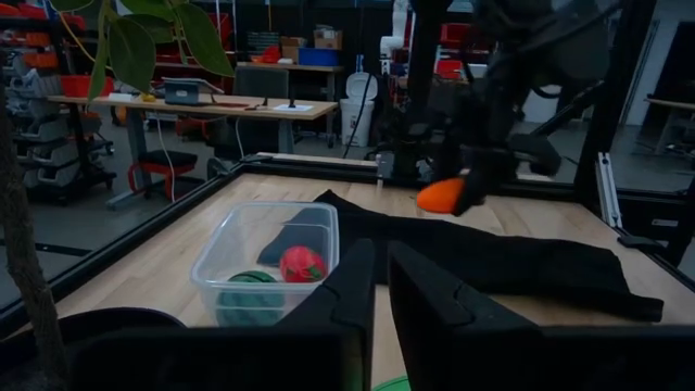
If this photo were printed on thin paper and held up to a light, would the red toy apple at (302,266) look to the left or right of the dark stem at (25,270) when seen from the back?
Answer:
Left
Which side of the dark stem at (25,270), left or right as the camera sees it, would you poke so that it slides farther from the red toy apple at (302,266)?
Answer:
Right
